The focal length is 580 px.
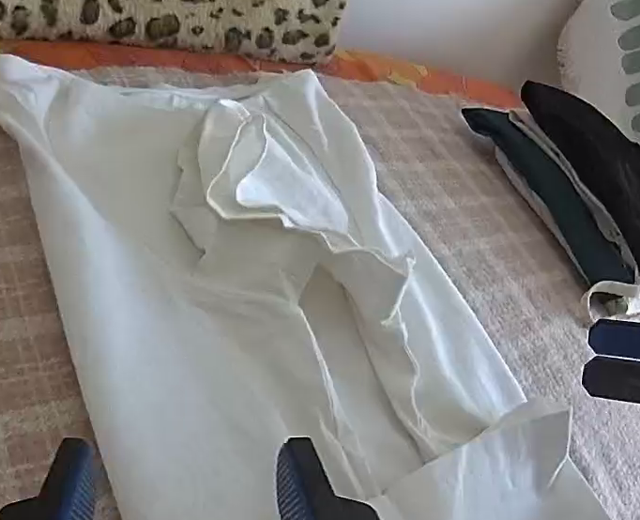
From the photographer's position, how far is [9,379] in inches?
7.33

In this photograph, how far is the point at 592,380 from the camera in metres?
0.246

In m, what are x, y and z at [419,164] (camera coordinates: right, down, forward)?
(0.080, -0.074, 0.442)

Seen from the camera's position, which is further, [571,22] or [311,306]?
[571,22]

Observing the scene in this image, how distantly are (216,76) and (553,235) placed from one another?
0.311m

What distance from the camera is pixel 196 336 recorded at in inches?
9.05

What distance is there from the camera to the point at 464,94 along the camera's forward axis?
25.13 inches

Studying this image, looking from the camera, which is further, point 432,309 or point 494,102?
point 494,102

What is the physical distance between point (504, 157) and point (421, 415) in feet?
1.048

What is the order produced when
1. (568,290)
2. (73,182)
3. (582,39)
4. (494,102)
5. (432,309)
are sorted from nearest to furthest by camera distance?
(73,182)
(432,309)
(568,290)
(494,102)
(582,39)

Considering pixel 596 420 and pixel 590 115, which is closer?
pixel 596 420

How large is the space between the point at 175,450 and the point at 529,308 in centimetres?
27.8

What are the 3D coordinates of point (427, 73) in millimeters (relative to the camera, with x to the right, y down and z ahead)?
(130, -212, 634)

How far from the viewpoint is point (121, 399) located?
19.4 cm

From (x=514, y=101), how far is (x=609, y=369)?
1.878ft

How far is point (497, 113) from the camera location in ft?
1.721

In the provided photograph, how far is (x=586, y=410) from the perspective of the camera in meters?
0.343

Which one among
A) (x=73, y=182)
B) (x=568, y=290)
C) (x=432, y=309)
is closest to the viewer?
(x=73, y=182)

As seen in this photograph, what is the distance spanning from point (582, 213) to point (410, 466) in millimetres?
319

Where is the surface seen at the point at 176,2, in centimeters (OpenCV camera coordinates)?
(-9.6, -19.2, 38.5)

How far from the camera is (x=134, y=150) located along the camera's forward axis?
28.9 centimetres

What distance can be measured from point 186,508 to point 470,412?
0.155 m

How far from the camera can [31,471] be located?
0.551 ft
